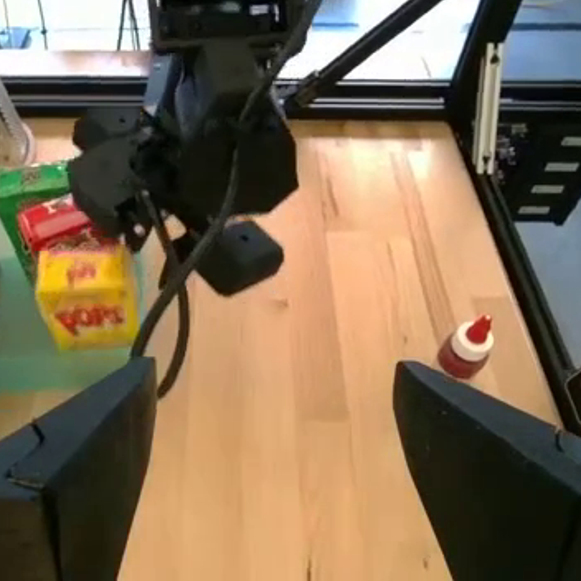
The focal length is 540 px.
Question: Measuring x from the photo's centre, increasing to the right, is the yellow cereal carton at (85,278)'s horizontal error positive or negative?
Options: positive | negative
Answer: negative

Question: Cropping away the half of the image with the yellow cereal carton at (85,278), which half would be kept, right or left?
Options: right | left
Answer: right

Question: Which border of the frame, left or right, lies furthest from the green tray at (23,367)?
Options: left | right
Answer: right

